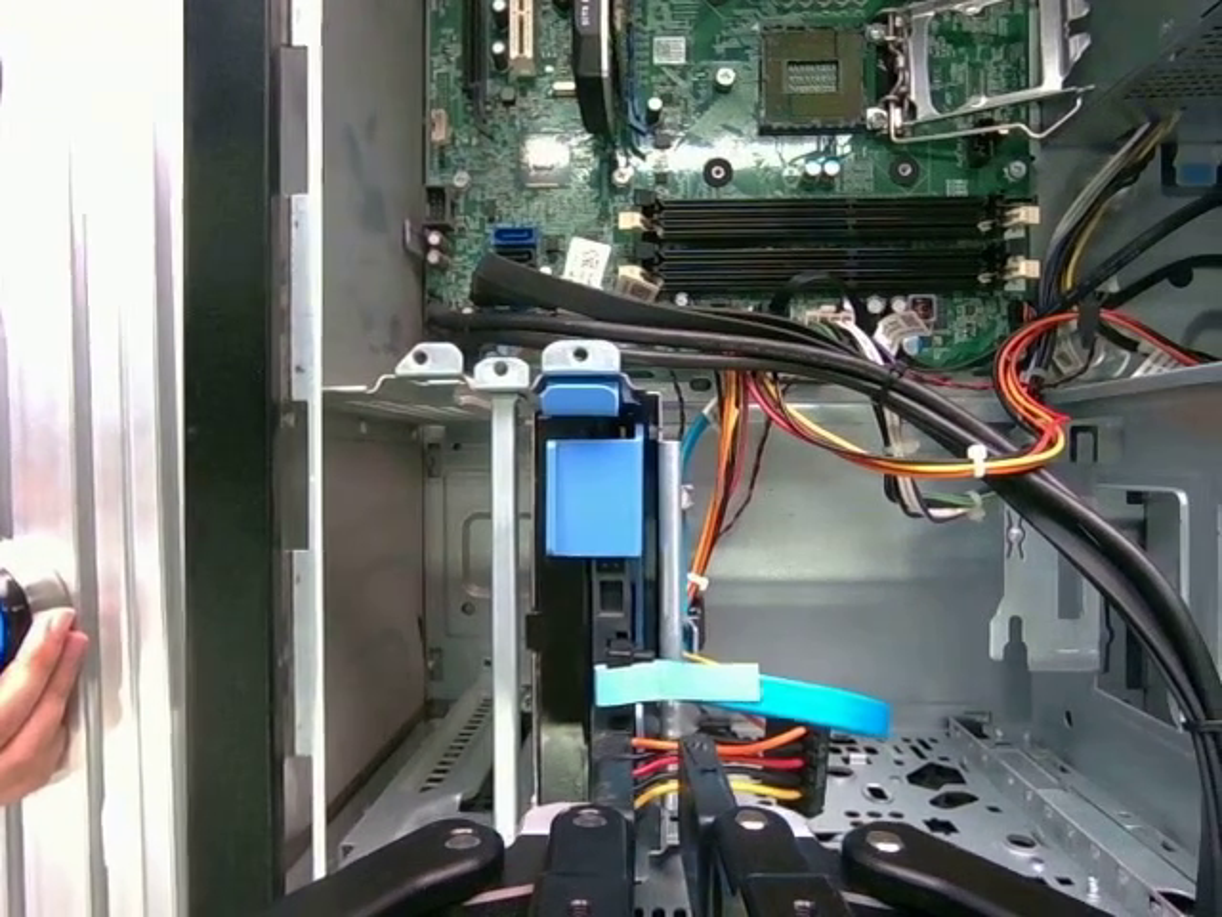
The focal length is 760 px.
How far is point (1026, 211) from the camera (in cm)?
28.2
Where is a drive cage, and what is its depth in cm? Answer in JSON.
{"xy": [430, 365], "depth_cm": 17.1}
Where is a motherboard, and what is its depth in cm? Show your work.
Location: (841, 172)
Edges: (428, 170), (1031, 187)
Size in the image = √((1031 − 428)² + (187 − 170)²) = 603 px
Real size ≈ 24.5 cm
Depth = focal length × real size / size in the image = 760 × 24.5 / 603 = 30.9 cm
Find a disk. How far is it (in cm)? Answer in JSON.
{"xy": [594, 488], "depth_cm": 16.9}
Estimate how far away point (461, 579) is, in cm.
32.6
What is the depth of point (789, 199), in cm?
30.1
